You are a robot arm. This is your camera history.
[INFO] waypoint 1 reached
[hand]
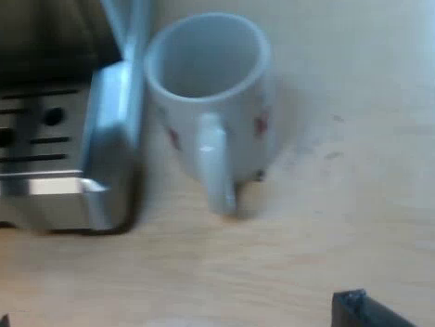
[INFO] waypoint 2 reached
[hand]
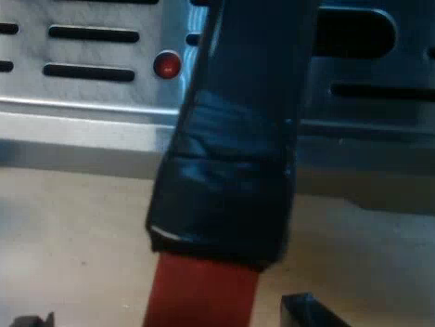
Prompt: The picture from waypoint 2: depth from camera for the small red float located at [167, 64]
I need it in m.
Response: 0.219 m

